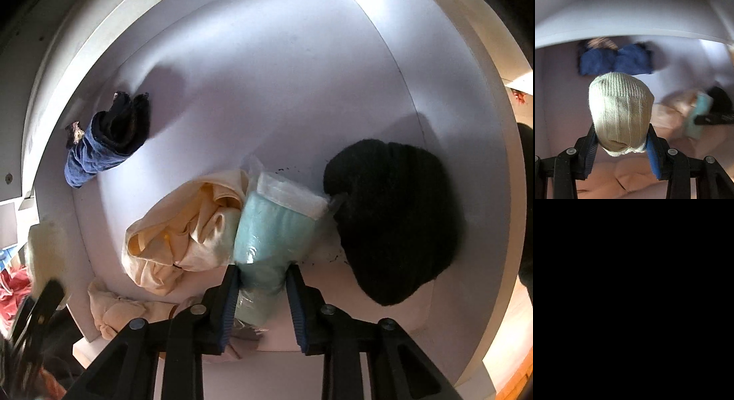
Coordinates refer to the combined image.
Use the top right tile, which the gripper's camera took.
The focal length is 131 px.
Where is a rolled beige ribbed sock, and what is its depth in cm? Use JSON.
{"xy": [621, 111], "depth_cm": 9.2}
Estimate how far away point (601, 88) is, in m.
0.097
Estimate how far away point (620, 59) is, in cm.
28.2
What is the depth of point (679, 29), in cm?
19.6
